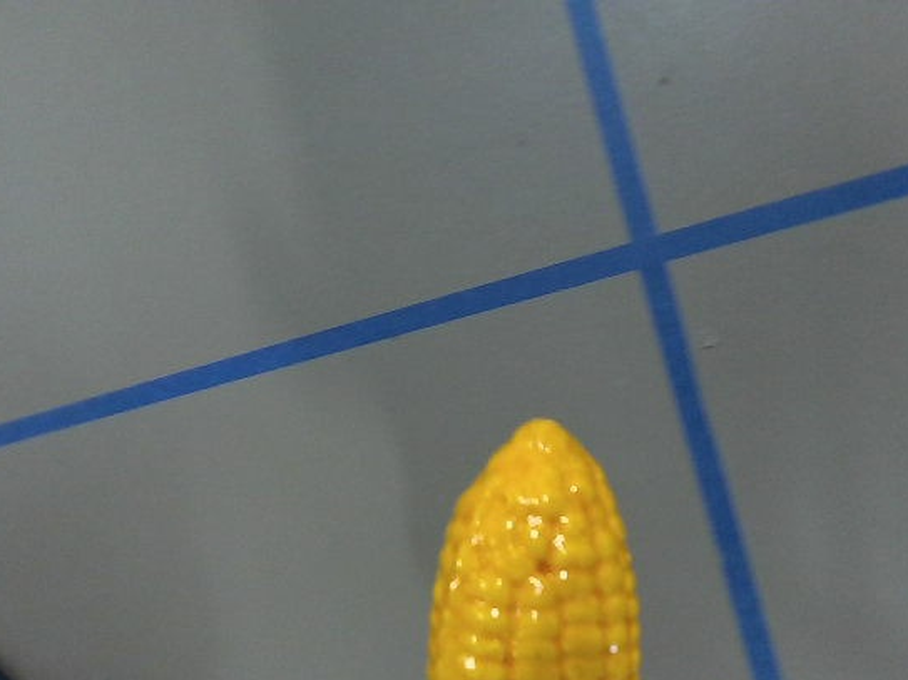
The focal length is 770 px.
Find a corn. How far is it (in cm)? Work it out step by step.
Position in the image: (534, 644)
Opposite edges: (432, 610), (637, 610)
Size in pixels = 637 - 432 = 205 px
True size ≈ 3.9 cm
Distance from the camera = focal length * true size / size in pixels = 770 * 3.9 / 205 = 14.6 cm
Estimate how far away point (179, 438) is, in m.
0.335
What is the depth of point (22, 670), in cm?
36.9
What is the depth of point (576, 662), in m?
0.138
